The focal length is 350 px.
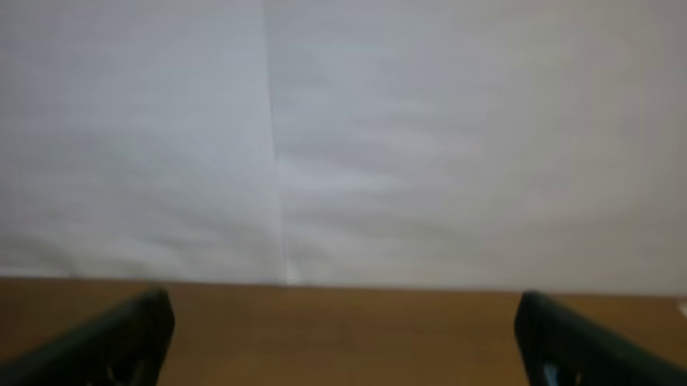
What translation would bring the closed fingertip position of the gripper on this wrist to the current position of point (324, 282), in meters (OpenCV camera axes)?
(-0.035, 0.144, 0.616)

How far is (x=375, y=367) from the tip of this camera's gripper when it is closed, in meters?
0.494

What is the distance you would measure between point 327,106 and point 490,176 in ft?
0.973

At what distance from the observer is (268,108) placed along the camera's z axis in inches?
22.95

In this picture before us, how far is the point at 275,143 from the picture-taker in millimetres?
606

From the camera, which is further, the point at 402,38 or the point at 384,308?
the point at 384,308

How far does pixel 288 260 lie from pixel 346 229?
139mm

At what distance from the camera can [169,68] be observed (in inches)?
22.61

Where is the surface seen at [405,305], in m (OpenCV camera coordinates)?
(0.121, 0.206, 0.667)

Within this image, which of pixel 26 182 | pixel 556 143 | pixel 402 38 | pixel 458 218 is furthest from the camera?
pixel 26 182

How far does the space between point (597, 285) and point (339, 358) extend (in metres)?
0.511

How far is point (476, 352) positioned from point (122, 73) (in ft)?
2.416

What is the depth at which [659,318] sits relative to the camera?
0.602 metres

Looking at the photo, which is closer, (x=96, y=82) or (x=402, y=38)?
(x=402, y=38)

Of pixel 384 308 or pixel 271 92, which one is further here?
pixel 384 308

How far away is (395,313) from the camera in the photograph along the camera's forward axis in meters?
0.646

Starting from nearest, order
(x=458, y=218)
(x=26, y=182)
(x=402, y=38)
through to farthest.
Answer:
(x=402, y=38)
(x=458, y=218)
(x=26, y=182)

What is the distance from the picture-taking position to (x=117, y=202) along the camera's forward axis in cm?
69.5

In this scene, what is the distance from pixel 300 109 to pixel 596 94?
456mm

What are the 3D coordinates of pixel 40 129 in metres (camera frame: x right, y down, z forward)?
(-0.558, -0.125, 0.645)

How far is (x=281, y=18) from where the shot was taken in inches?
20.79

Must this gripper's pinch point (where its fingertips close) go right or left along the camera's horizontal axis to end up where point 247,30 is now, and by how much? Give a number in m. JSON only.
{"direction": "left", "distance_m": 0.146}

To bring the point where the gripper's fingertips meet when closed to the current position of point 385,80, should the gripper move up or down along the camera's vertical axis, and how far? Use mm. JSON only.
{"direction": "up", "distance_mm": 212}

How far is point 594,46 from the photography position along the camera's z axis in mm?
502

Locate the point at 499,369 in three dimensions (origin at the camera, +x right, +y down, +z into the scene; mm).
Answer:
(235, 257, 520)

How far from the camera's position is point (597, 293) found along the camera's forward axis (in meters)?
0.671

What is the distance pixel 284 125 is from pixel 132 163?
0.307 metres
